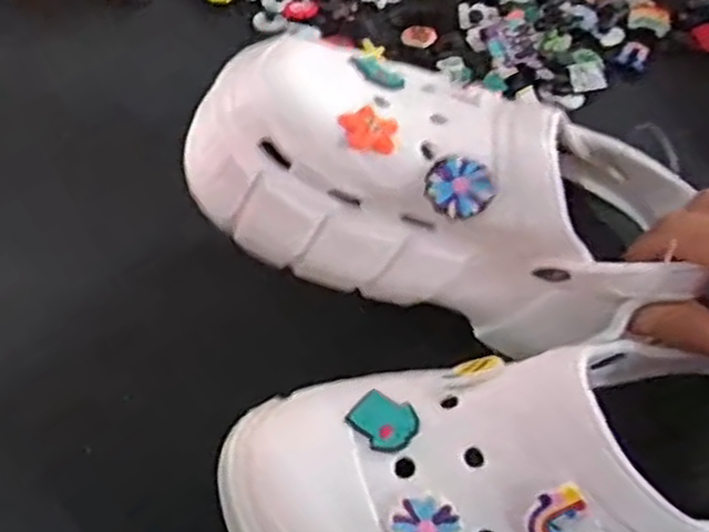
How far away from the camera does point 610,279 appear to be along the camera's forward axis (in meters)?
0.361

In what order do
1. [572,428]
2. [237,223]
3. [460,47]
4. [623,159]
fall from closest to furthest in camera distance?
[572,428]
[237,223]
[623,159]
[460,47]

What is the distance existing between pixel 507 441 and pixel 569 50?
363mm

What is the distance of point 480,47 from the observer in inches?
22.66

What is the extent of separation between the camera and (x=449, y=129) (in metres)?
0.341

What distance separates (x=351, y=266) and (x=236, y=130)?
8.7cm

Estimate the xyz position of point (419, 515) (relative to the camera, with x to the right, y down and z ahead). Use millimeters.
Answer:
(22, 92, 299)

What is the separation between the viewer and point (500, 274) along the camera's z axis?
1.214ft

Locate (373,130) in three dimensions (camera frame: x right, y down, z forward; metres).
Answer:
(0.006, -0.056, 0.323)

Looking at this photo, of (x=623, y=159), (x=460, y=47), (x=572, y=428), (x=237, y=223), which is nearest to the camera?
(x=572, y=428)

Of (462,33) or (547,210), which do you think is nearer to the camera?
(547,210)

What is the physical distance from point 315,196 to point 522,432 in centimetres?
12.4

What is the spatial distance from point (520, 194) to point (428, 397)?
89mm

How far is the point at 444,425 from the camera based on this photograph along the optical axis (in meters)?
0.312

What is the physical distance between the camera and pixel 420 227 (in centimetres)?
34.7

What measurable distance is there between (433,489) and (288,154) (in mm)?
143

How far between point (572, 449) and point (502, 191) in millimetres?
100

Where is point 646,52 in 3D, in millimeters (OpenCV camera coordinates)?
(201, -152, 599)

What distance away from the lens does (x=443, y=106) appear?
1.160ft

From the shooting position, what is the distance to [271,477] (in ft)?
0.992

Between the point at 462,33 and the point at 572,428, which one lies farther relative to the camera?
the point at 462,33

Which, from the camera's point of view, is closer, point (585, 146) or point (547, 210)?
point (547, 210)

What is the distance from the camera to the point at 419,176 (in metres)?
0.326
